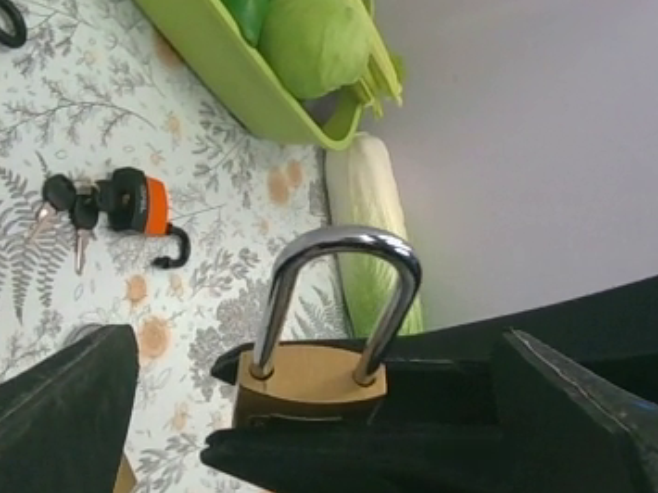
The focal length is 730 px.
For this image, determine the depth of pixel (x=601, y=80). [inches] Approximately 28.4 inches.
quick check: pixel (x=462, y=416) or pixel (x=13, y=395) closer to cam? Pixel (x=13, y=395) is in front.
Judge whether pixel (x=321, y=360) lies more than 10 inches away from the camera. No.
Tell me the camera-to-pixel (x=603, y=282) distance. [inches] Its depth is about 29.3 inches.
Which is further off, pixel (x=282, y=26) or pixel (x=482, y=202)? Pixel (x=482, y=202) lies farther out.
